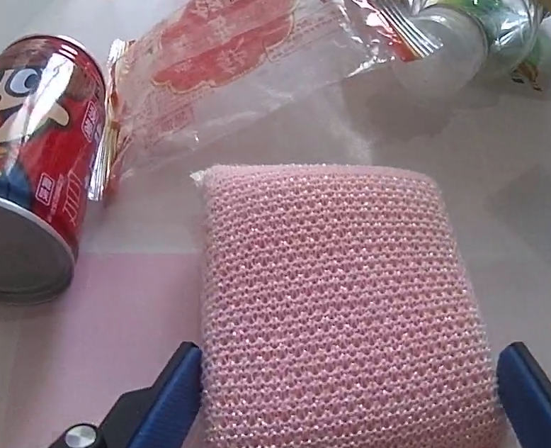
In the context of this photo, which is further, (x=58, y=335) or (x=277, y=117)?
(x=277, y=117)

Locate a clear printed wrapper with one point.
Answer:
[248, 60]

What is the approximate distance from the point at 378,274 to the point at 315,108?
113 millimetres

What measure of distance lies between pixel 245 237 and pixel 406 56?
0.10m

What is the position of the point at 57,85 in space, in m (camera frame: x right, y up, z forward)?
(-0.077, 0.047, 0.131)

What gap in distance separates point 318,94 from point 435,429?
0.528 ft

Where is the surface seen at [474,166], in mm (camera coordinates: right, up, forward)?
(87, 26, 176)

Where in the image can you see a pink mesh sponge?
(340,322)

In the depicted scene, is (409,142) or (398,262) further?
(409,142)

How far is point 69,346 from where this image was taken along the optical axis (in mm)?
130

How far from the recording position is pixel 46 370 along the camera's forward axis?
125 mm

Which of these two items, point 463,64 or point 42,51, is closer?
point 42,51

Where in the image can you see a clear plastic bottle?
(474, 25)

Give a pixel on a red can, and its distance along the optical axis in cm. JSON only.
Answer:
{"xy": [7, 166], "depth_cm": 10.6}

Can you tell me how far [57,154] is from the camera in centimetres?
12.1

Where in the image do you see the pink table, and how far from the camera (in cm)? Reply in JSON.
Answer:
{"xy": [524, 216], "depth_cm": 15.9}

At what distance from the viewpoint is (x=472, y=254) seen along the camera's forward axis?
0.15 meters

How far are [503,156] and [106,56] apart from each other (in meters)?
0.22

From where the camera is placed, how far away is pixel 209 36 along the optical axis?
0.18 meters

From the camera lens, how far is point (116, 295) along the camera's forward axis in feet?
0.47

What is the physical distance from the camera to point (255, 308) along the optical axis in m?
0.10

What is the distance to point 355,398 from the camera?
91 millimetres
